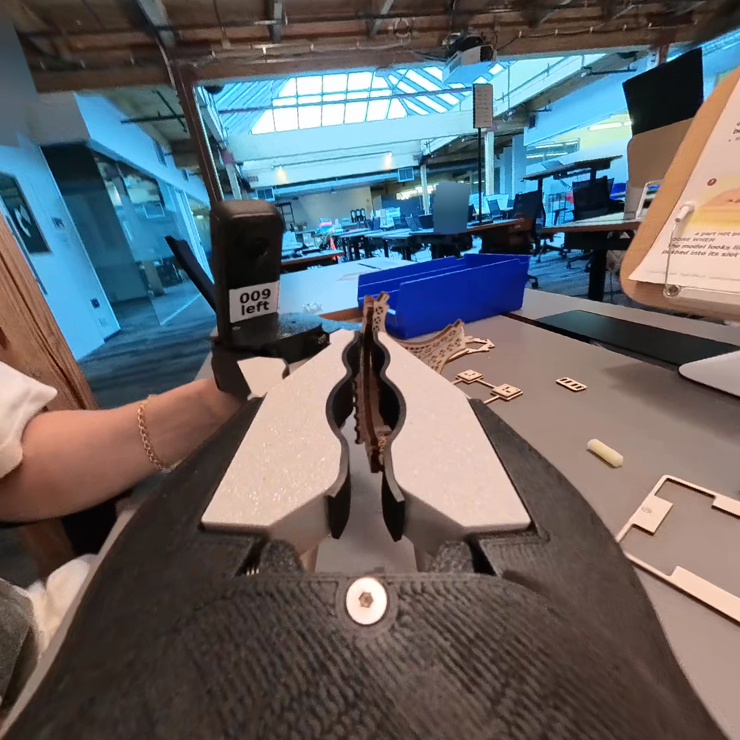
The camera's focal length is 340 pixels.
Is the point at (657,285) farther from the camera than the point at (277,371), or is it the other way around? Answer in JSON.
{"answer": "point at (657,285)"}
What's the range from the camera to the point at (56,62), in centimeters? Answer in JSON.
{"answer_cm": 369.3}
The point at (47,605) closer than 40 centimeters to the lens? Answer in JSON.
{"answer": true}
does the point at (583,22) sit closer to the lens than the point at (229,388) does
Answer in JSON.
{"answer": false}
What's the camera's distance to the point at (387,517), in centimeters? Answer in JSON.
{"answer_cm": 7.9}
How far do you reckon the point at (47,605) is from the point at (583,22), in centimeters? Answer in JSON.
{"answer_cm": 745.3}
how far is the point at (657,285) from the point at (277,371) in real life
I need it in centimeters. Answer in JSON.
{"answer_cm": 37.2}
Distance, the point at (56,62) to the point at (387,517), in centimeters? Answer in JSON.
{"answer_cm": 611.5}
